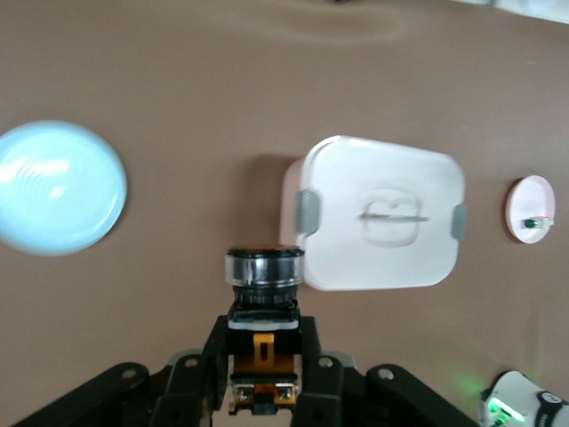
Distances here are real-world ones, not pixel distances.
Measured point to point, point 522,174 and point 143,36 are 0.961 meters apart.
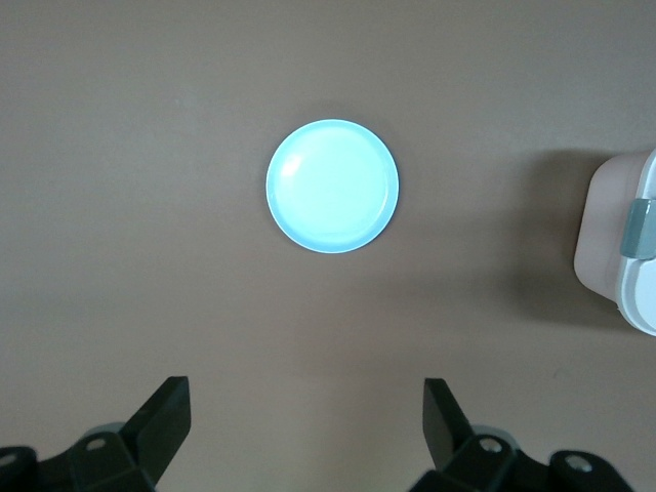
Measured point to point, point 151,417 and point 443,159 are 0.528 meters apart.
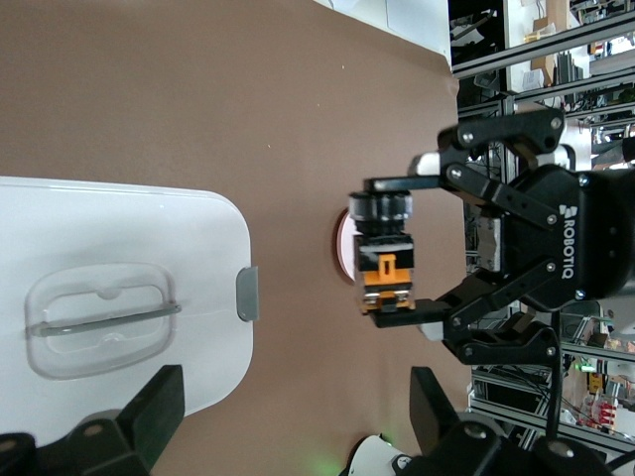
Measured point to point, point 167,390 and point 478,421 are 0.103 meters apart.
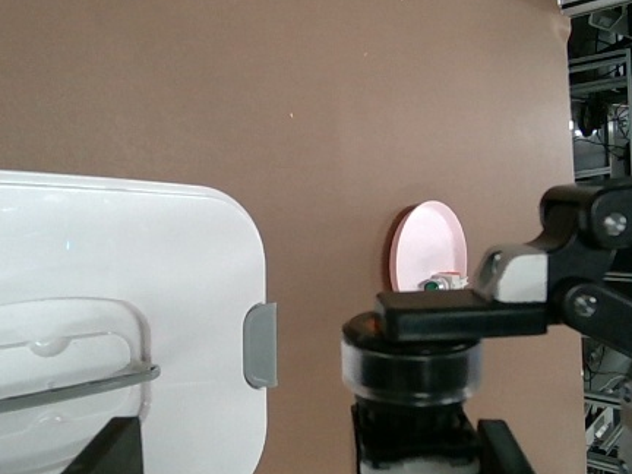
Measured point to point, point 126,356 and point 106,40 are 0.297 meters apart.
